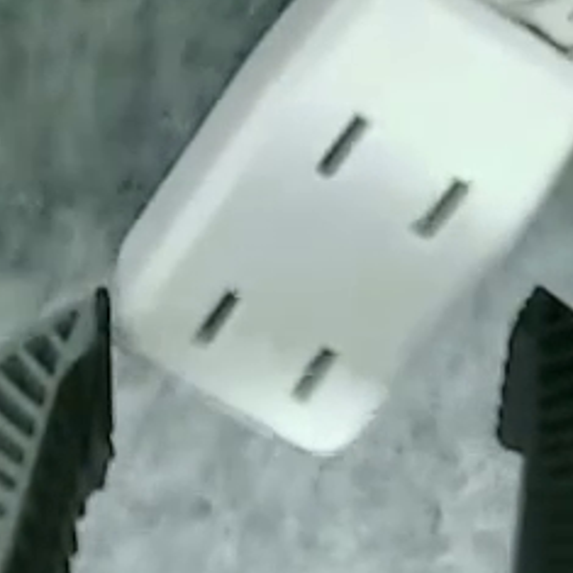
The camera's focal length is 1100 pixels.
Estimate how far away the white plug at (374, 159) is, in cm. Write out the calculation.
Actual span ≈ 5.0 cm
Edges: (207, 393), (484, 6)
Apparent span = √((484 - 207)² + (393 - 6)²) = 476 px
Depth = focal length × actual span / apparent span = 1100 × 5.0 / 476 = 11.6 cm
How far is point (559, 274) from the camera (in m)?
0.13
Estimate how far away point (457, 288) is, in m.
0.12
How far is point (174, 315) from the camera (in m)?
0.12
